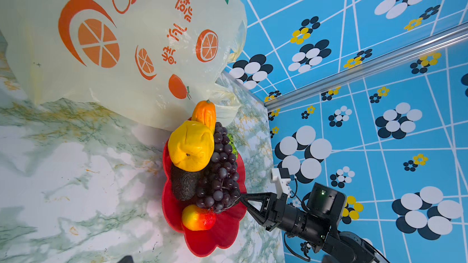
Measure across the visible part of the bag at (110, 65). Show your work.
Actual size ≈ 33.7 cm
Endpoints: (9, 65), (225, 65)
Size in pixels = 225 - 9 = 216 px
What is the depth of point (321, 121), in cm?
75.0
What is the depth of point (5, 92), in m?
0.20
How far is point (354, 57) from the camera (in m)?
0.63
